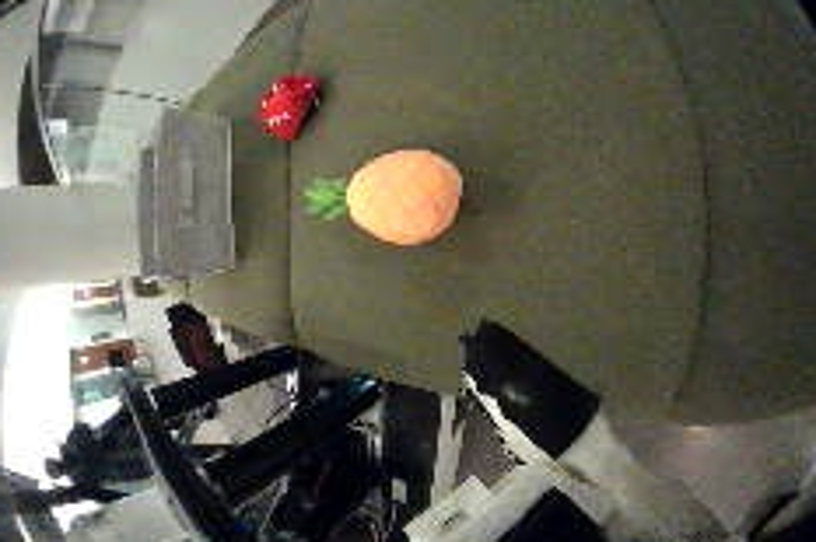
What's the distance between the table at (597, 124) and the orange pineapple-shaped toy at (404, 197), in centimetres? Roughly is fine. 21 cm
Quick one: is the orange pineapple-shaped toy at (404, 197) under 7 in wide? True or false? True
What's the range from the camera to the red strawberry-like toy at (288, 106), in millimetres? 317 mm
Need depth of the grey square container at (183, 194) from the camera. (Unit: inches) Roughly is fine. 16 in
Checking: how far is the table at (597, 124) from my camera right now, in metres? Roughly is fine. 0.19 m
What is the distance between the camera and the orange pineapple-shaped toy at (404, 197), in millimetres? 202 mm
